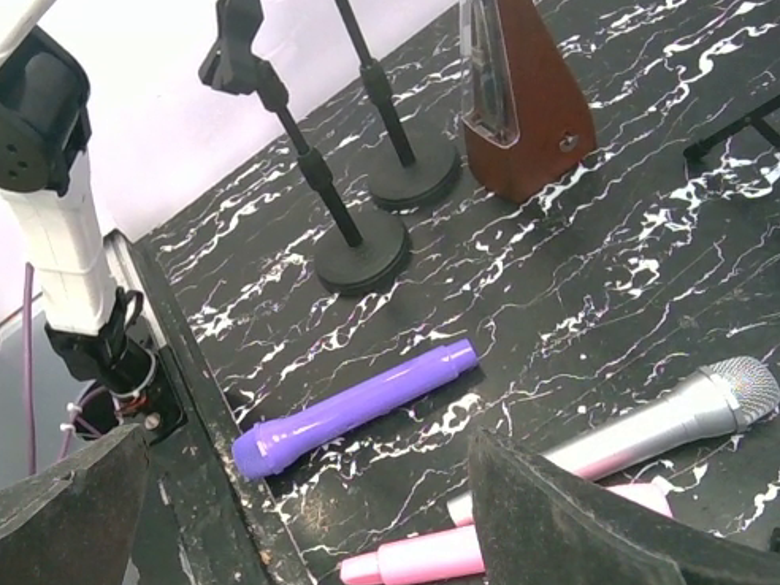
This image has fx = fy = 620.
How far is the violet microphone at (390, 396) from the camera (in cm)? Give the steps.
Physical size ≈ 23.0 cm
Opposite edges: (237, 461), (478, 360)
Size in the image = √((478 - 237)² + (461 - 360)²) = 261 px
Depth = focal length · physical size / size in the image = 620 · 23.0 / 261 = 54.6 cm
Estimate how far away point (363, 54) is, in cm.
60.4
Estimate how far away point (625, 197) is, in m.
0.576
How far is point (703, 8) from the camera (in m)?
0.662
